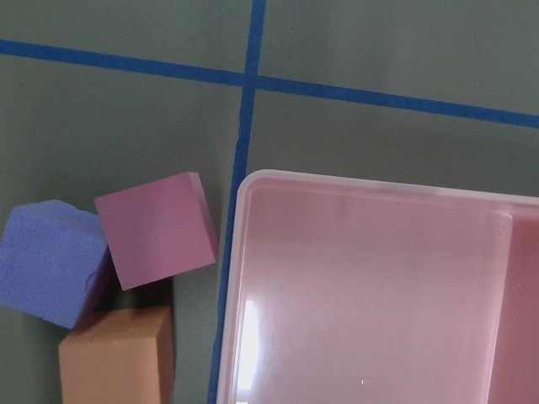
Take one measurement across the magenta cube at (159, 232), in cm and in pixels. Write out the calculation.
Actual span ≈ 5.9 cm
Endpoints: (145, 184), (173, 276)
Span in the image = √((173 − 145)² + (276 − 184)²) = 96 px
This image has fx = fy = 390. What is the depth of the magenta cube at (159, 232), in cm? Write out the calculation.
Distance = focal length × actual span ÷ span in the image = 390 × 5.9 ÷ 96 = 24.0 cm
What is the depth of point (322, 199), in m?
0.306
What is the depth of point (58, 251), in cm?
23.6
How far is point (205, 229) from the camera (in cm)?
24.2
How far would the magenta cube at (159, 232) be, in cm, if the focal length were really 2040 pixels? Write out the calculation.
Distance = focal length × actual span ÷ span in the image = 2040 × 5.9 ÷ 96 = 125.4 cm
